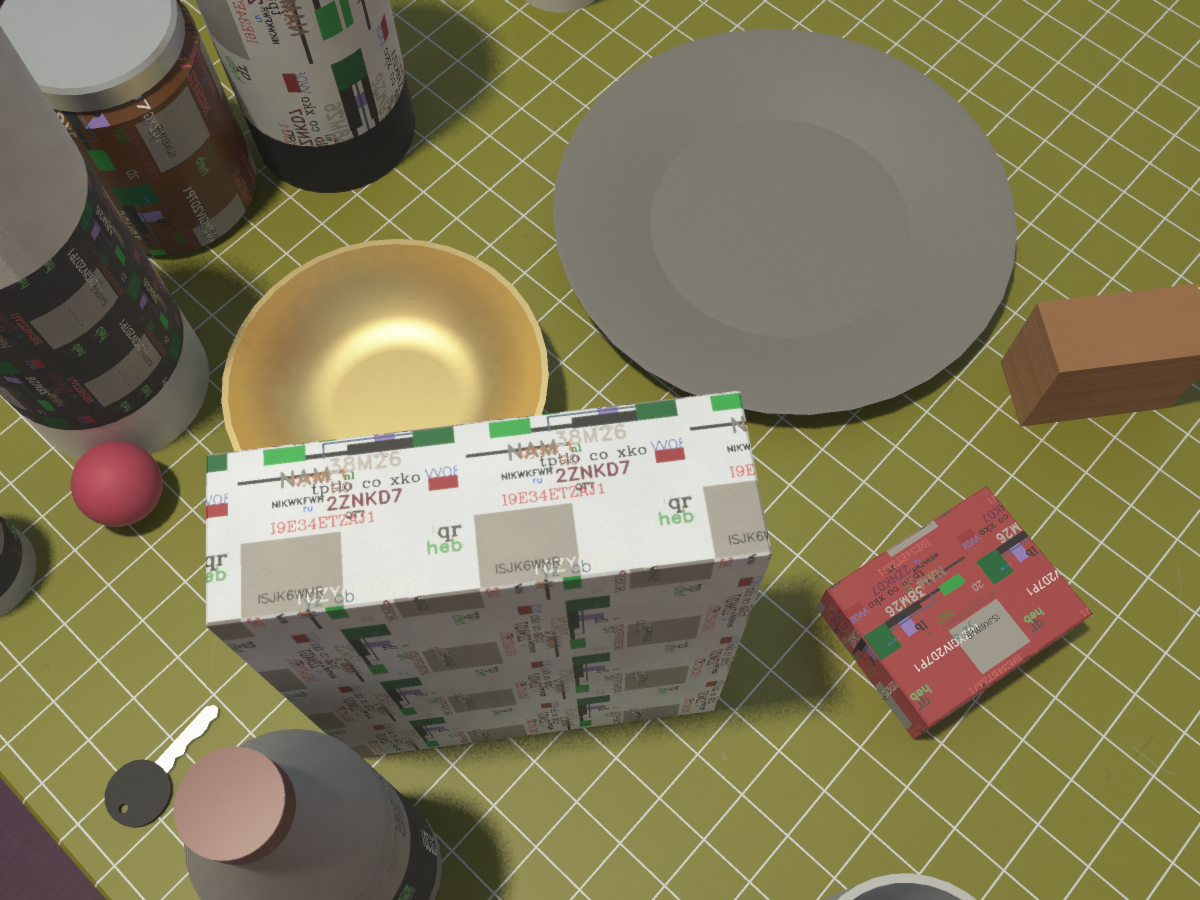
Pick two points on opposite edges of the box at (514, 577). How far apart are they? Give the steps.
True span ~ 15.9 cm
Edges: (206, 615), (770, 547)
Span in the image = sqrt((770 - 206)**2 + (615 - 547)**2) = 568 px
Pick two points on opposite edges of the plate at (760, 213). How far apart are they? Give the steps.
True span ~ 23.7 cm
Edges: (562, 158), (1007, 283)
Span in the image = sqrt((1007 - 562)**2 + (283 - 158)**2) = 462 px
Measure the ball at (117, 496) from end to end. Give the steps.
True span ~ 3.9 cm
Edges: (117, 441), (117, 526)
Span in the image = 526 - 441 = 85 px
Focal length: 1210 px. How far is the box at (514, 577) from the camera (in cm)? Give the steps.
Distance from the camera = focal length * true span / span in the image = 1210 * 15.9 / 568 = 33.9 cm
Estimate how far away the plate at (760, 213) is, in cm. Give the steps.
Distance from the camera = focal length * true span / span in the image = 1210 * 23.7 / 462 = 62.1 cm
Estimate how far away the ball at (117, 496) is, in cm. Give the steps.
Distance from the camera = focal length * true span / span in the image = 1210 * 3.9 / 85 = 55.5 cm
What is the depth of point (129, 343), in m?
0.524
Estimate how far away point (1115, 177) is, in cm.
65.5
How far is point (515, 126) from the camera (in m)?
0.672
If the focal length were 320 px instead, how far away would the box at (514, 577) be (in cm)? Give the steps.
Distance from the camera = focal length * true span / span in the image = 320 * 15.9 / 568 = 9.0 cm
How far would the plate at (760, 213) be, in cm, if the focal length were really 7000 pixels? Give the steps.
Distance from the camera = focal length * true span / span in the image = 7000 * 23.7 / 462 = 359.1 cm
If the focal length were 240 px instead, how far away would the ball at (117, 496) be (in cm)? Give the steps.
Distance from the camera = focal length * true span / span in the image = 240 * 3.9 / 85 = 11.0 cm
